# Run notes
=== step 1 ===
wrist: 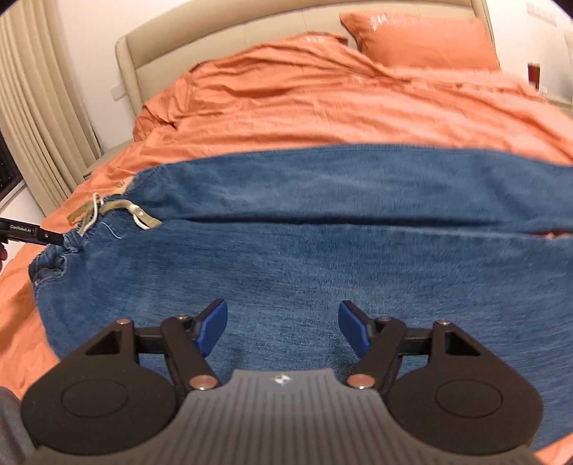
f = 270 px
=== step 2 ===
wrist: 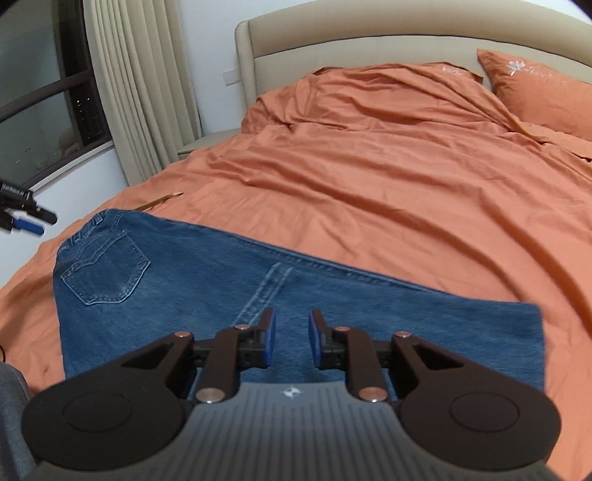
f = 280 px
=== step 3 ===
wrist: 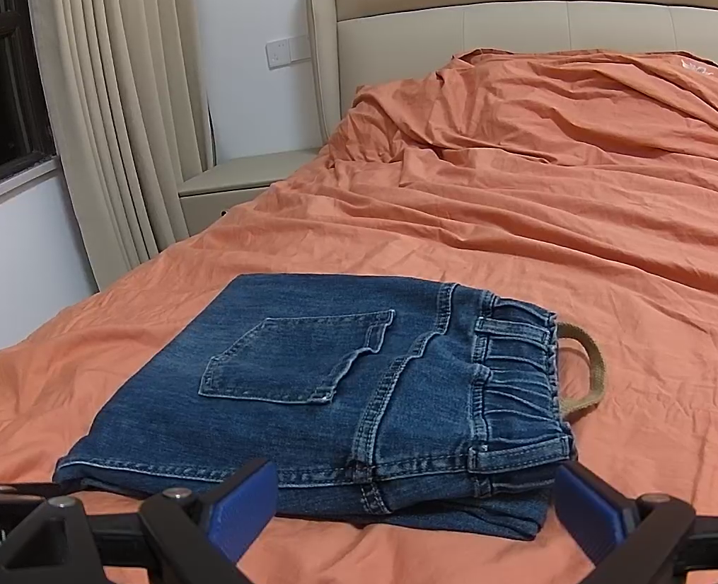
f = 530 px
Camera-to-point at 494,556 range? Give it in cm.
24.0 centimeters
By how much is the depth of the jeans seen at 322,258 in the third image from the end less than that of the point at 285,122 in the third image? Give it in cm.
143.2 centimeters
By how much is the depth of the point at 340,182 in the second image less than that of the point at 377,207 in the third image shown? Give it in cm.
26.0 centimeters
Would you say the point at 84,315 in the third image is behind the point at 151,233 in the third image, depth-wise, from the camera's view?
No
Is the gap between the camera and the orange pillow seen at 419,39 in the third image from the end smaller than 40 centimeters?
No
